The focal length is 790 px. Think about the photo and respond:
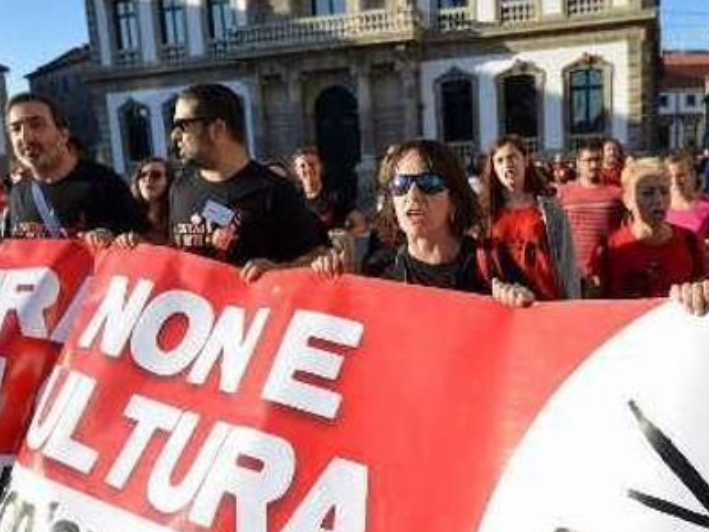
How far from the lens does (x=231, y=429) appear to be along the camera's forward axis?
2.36 m

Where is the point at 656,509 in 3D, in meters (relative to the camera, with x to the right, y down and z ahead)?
(0.67, 0.54, 1.67)

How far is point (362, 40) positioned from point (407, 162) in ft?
90.7

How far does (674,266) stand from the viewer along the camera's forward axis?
12.8 feet

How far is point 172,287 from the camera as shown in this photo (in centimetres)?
281

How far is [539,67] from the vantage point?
27.6 metres

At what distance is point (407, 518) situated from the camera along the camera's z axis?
78.6 inches

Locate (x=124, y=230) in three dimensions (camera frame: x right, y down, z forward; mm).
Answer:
(-1034, -158, 3700)

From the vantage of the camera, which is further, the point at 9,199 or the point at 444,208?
the point at 9,199

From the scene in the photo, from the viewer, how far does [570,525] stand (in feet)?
5.74

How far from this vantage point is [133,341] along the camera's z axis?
2791 millimetres

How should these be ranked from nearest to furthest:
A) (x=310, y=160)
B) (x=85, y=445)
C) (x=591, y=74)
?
(x=85, y=445)
(x=310, y=160)
(x=591, y=74)

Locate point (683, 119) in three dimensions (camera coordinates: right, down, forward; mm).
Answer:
(30407, -13555, 70583)

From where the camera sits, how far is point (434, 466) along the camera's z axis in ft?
6.62

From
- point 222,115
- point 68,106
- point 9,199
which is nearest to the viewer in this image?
point 222,115

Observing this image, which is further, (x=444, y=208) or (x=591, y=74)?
(x=591, y=74)

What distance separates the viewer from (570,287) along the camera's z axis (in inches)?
140

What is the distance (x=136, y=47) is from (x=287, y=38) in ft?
24.8

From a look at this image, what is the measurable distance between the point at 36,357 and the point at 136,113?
3313cm

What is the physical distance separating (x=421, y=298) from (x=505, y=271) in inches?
21.8

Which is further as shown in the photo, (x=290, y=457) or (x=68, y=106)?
(x=68, y=106)

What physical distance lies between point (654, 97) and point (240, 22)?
1627cm

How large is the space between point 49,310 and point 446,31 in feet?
89.5
